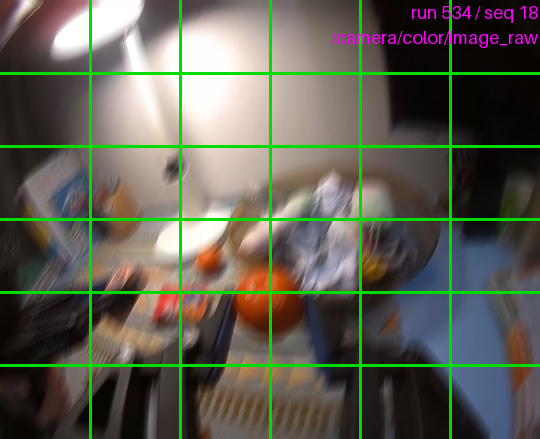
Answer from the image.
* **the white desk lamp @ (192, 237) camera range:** 38.3 centimeters.
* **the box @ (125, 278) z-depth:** 15.3 centimeters.
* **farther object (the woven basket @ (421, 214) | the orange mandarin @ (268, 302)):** The woven basket.
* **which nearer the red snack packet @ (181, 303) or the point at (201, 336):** The point at (201, 336).
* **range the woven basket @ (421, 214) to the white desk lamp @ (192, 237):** 37.2 centimeters.
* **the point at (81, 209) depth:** 48.8 centimeters.
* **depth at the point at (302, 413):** 13.8 centimeters.
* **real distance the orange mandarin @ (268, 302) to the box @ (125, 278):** 13.3 centimeters.
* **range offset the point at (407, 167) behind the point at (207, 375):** 29.2 centimeters.
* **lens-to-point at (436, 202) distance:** 34.1 centimeters.
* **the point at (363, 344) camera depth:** 6.5 centimeters.
